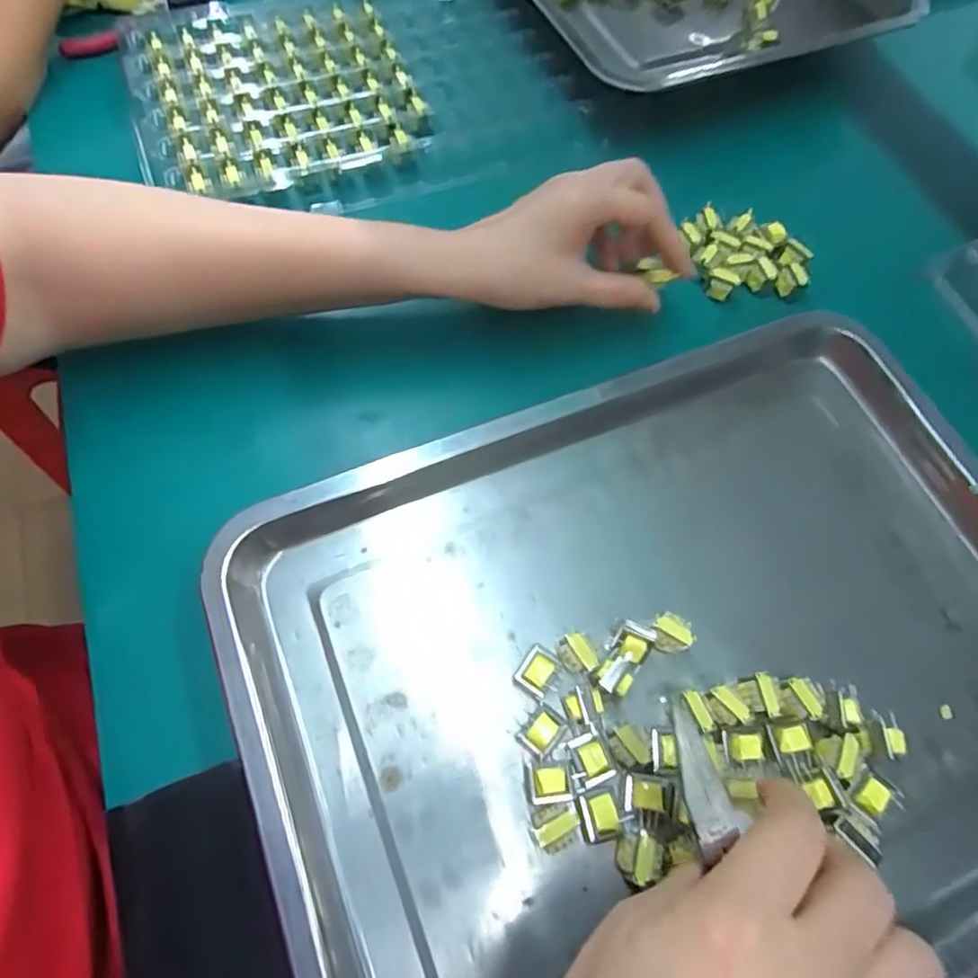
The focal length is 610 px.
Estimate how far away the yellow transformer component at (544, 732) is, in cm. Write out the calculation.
Endpoints: (555, 714), (527, 751)
True size: about 2.1 cm
Apparent size = sqrt((555 - 527)^2 + (751 - 714)^2) = 46 px
Depth = focal length * true size / apparent size = 610 * 2.1 / 46 = 27.8 cm
